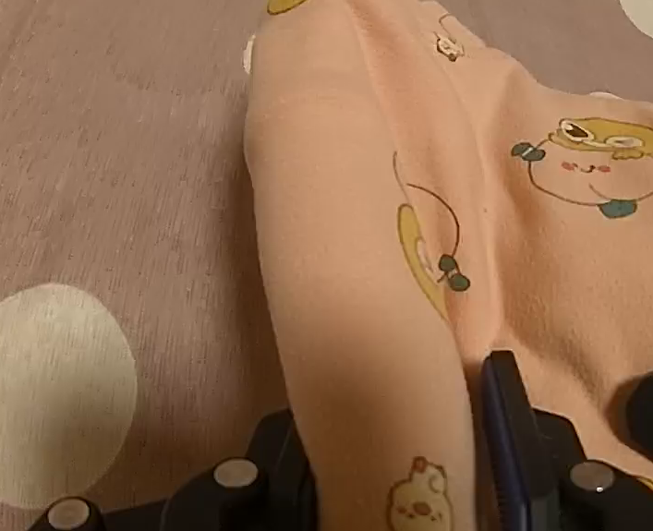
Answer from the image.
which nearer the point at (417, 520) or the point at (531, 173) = the point at (417, 520)
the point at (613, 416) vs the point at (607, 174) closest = the point at (613, 416)
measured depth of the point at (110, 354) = 168 mm
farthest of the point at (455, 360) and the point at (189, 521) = the point at (455, 360)
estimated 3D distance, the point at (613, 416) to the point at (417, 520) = 59 mm
